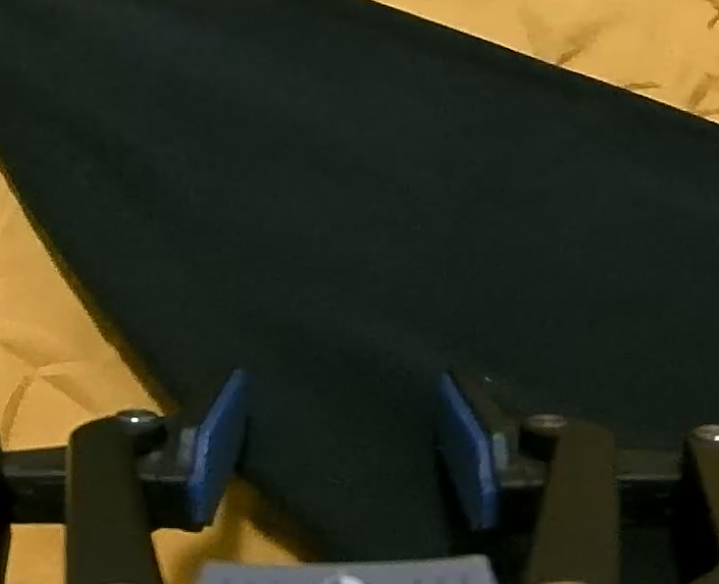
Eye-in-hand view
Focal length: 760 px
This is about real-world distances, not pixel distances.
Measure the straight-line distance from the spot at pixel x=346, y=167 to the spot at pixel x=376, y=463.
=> 13.5 cm.
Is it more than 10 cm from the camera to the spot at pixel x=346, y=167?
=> Yes.
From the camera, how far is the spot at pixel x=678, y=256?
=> 23.7 cm.
